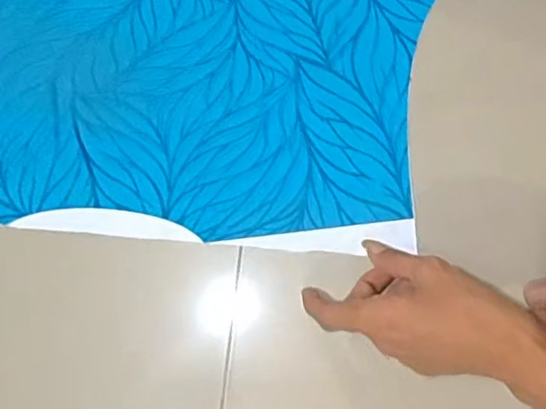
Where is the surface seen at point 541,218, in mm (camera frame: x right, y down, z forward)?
(210, 12, 448)

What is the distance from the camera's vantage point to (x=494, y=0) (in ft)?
1.57

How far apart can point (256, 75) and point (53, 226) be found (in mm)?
196

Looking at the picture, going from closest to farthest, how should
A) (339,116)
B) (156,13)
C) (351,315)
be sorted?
(351,315) < (339,116) < (156,13)

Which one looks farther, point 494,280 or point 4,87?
point 4,87

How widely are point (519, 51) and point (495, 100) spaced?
0.05 m

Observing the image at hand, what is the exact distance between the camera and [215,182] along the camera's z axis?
1.665 feet

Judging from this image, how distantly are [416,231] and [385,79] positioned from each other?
13.1 cm

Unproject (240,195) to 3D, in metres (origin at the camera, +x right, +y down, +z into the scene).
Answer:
(-0.022, -0.009, 0.500)

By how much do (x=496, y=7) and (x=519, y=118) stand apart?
0.10 m

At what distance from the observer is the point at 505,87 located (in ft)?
1.53

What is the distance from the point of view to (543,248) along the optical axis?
0.44 metres

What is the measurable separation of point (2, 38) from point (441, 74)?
1.260ft

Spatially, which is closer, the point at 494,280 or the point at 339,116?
the point at 494,280

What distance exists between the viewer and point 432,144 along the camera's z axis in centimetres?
47.6

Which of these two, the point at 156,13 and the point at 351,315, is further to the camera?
the point at 156,13

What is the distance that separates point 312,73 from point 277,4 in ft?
0.24

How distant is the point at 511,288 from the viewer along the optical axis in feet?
1.43

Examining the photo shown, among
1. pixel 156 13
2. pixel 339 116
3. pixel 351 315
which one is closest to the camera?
pixel 351 315

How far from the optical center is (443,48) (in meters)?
0.47

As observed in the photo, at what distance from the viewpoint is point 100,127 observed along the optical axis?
54.2cm

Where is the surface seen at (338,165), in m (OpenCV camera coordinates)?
(0.054, -0.031, 0.487)

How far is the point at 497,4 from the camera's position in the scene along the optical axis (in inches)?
18.69
